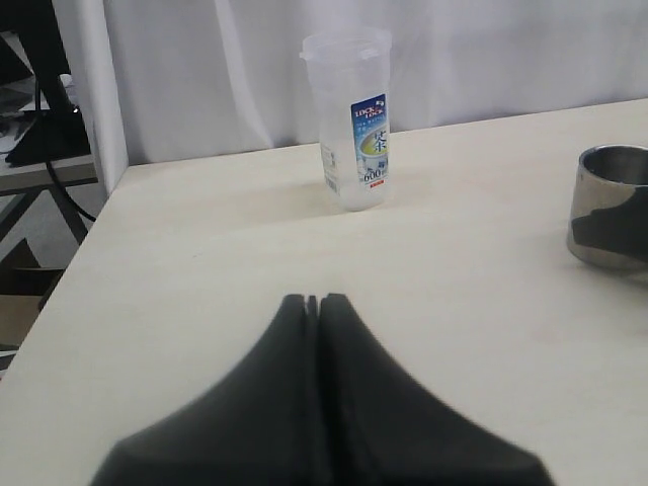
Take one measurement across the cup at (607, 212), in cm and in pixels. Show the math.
Physical size: about 10.1 cm
Edge pixels: (607, 146), (607, 268)
Size in the image = 268 - 146 = 122 px
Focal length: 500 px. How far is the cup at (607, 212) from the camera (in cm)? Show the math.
Distance = focal length * physical size / size in the image = 500 * 10.1 / 122 = 41.4 cm
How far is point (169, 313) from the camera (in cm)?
42.2
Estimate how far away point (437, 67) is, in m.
0.641
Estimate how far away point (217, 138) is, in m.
0.668
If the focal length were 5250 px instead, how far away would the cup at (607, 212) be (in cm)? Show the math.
Distance = focal length * physical size / size in the image = 5250 * 10.1 / 122 = 434.6 cm
